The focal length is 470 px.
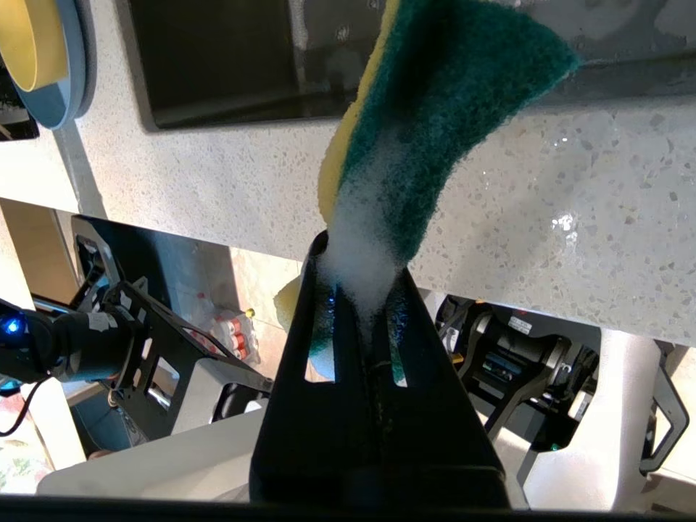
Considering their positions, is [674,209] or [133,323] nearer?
[674,209]

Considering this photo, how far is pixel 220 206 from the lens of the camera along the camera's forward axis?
395 millimetres

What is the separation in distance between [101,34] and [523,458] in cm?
113.2

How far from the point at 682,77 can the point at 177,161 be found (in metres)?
0.360

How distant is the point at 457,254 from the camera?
0.891 ft

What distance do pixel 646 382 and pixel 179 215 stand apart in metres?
0.850

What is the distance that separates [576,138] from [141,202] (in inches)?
16.37

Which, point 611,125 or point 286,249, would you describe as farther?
point 286,249

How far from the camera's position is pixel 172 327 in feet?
1.867

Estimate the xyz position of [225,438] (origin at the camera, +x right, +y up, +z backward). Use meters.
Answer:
(-0.106, -0.154, -0.398)

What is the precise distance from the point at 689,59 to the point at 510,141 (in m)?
0.175

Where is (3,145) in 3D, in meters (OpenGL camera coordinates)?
(-0.558, 0.188, -0.711)

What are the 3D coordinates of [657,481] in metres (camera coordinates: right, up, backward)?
(0.727, -0.519, -1.158)

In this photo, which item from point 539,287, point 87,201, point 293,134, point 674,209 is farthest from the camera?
point 87,201

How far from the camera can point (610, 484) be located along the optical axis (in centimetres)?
97.7

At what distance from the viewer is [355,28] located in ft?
1.602

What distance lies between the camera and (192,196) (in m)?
0.416

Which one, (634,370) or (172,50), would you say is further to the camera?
(634,370)

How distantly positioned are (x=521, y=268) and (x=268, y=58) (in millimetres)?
397

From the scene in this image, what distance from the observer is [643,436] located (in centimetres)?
93.0

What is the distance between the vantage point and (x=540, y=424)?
41.88 inches

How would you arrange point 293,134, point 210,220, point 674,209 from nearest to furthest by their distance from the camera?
point 674,209 < point 293,134 < point 210,220

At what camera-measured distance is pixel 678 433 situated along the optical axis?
2.925 ft
